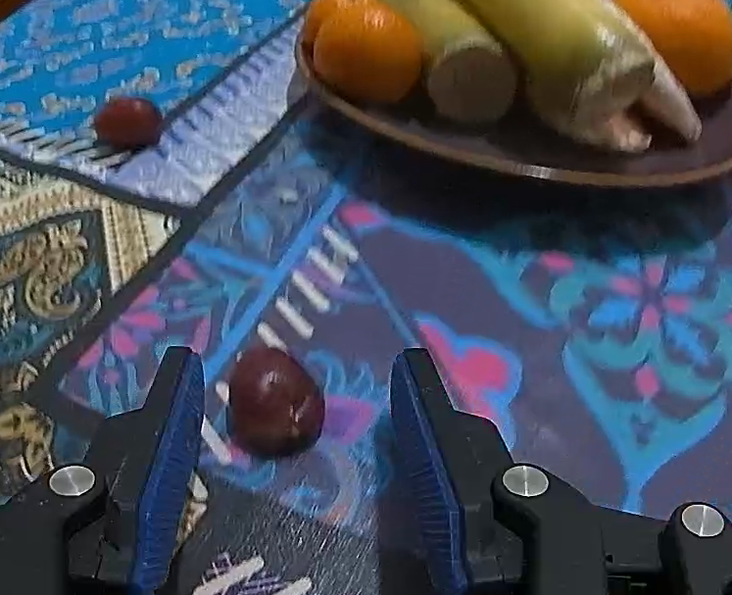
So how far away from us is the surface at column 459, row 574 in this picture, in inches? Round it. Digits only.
3

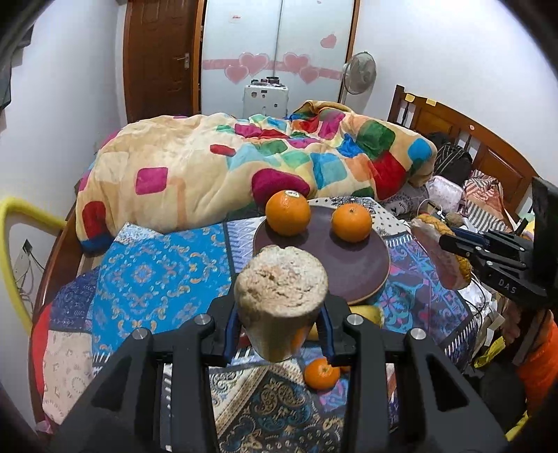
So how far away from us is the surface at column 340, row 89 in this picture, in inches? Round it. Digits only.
74

